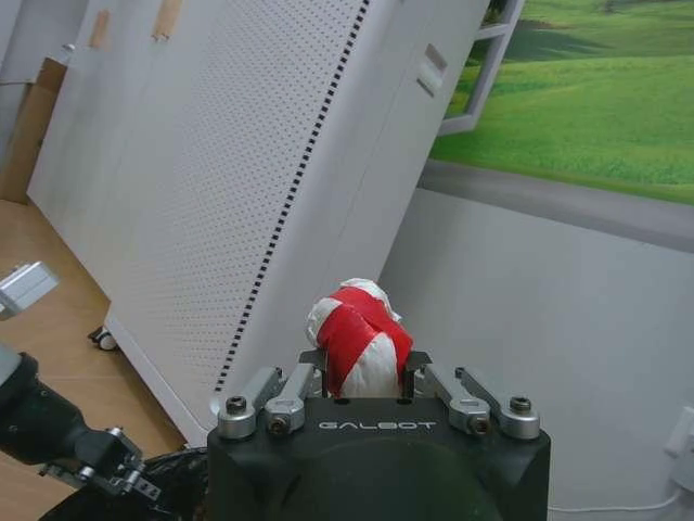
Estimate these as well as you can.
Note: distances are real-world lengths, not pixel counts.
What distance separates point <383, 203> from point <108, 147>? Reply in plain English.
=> The vector from point <383, 203> to point <108, 147> has a length of 114.1 cm.
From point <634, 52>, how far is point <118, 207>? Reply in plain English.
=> Measured point to point, point <634, 52> and point <118, 207> are 140.0 cm apart.
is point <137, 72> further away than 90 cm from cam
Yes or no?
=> Yes
